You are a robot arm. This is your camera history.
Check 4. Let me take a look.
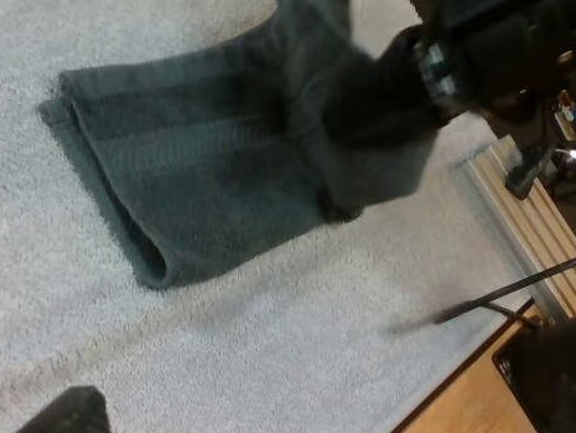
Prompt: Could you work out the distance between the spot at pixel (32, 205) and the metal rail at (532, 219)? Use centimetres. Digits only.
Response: 39.7

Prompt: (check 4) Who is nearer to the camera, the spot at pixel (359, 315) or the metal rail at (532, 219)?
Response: spot at pixel (359, 315)

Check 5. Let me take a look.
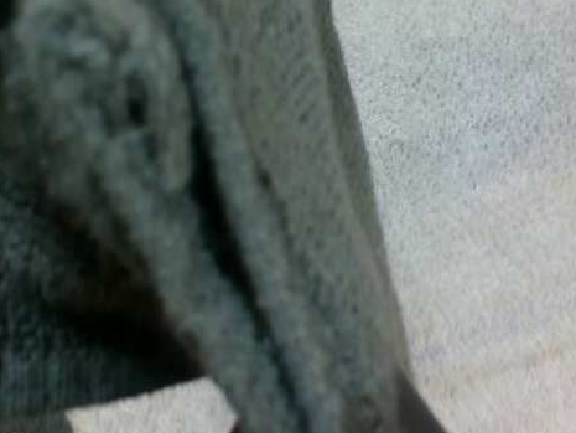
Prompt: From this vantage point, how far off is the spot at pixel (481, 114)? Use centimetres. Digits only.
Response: 32.4

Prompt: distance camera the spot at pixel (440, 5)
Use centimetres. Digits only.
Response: 31.0

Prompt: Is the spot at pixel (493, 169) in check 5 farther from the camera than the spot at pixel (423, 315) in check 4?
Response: No

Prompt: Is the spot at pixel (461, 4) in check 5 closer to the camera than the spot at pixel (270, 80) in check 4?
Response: Yes

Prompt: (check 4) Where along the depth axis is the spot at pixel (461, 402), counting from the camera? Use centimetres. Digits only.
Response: 53.1

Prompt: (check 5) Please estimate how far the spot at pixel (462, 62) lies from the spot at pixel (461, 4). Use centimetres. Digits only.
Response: 2.3

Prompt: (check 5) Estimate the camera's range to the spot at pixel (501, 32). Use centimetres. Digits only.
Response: 32.3

